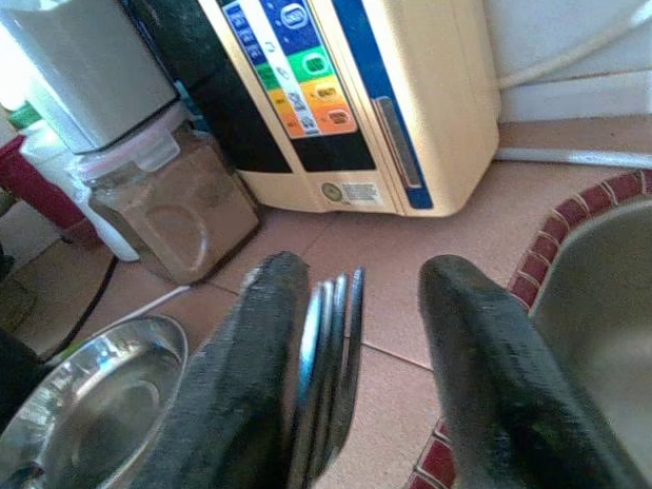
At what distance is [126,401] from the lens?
1.061ft

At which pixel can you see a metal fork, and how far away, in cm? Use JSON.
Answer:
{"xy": [331, 384], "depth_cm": 9.5}

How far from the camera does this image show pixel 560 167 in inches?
12.78

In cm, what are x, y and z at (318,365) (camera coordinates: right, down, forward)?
(-0.2, 2.7, 9.5)

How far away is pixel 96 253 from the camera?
0.576 metres

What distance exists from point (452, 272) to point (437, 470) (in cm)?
15.7

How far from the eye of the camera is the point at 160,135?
13.67 inches

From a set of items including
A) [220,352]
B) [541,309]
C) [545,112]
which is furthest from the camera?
[545,112]

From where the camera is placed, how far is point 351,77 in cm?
25.5

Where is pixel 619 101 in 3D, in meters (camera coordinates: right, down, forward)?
(0.234, -0.114, 0.331)

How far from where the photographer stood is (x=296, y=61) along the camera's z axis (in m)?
0.269

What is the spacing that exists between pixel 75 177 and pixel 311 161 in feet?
0.711

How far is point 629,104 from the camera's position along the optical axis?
32.9 centimetres

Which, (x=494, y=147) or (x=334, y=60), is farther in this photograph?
(x=494, y=147)

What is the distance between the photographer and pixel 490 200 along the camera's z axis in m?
0.329

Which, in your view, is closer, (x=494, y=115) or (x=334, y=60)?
(x=334, y=60)

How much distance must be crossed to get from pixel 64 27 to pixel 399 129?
26.6cm

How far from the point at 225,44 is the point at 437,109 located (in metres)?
0.155
